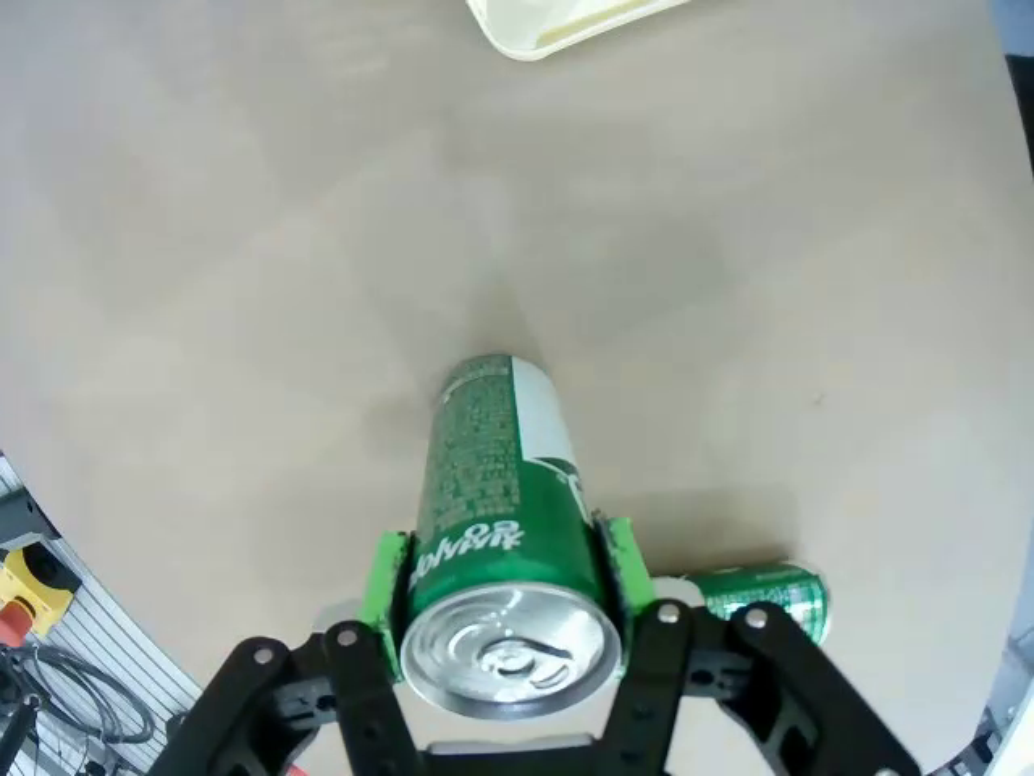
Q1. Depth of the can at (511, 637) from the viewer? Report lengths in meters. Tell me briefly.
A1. Along the camera's viewing axis, the can at (511, 637) is 0.115 m out.

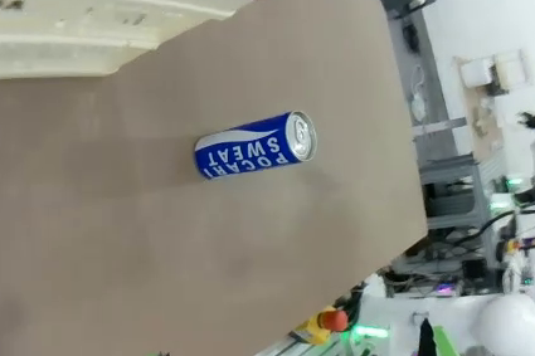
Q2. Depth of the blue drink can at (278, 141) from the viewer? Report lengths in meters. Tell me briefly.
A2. Along the camera's viewing axis, the blue drink can at (278, 141) is 0.433 m out.

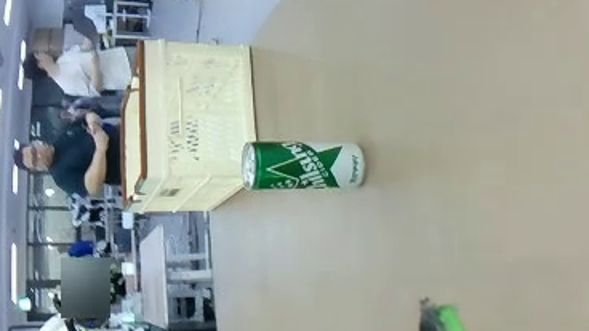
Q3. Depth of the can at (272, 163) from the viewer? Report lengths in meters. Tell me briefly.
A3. Along the camera's viewing axis, the can at (272, 163) is 0.609 m out.

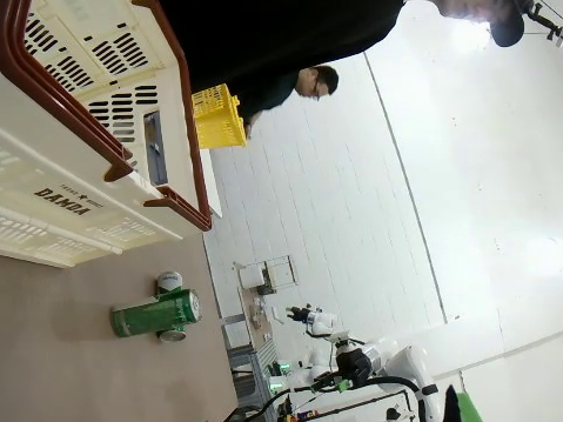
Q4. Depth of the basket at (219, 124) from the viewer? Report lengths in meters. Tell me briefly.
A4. Along the camera's viewing axis, the basket at (219, 124) is 1.344 m out.

